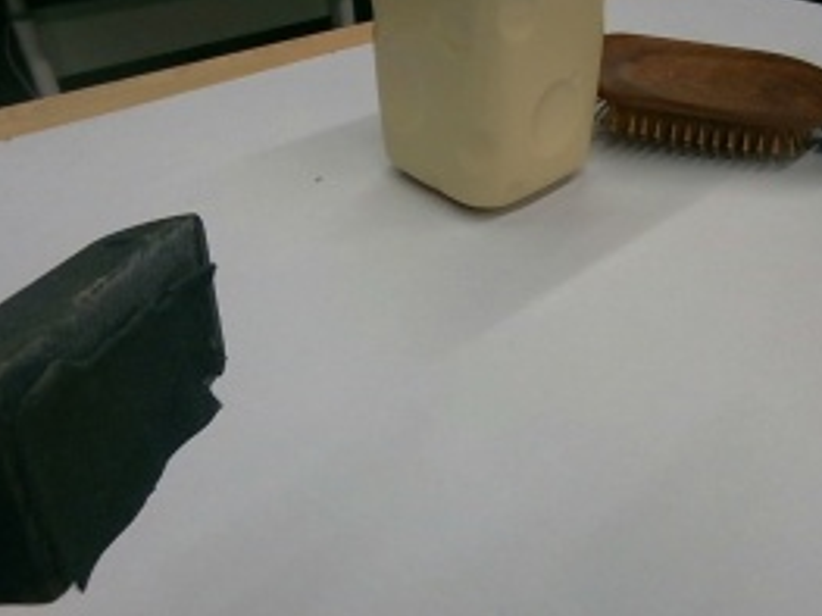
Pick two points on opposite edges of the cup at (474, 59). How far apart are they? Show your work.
Physical size ≈ 9.6 cm
Edge pixels: (376, 59), (598, 59)
Size in pixels = 598 - 376 = 222 px
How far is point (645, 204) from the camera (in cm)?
31.8
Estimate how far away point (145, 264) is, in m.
0.075
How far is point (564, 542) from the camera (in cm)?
17.7
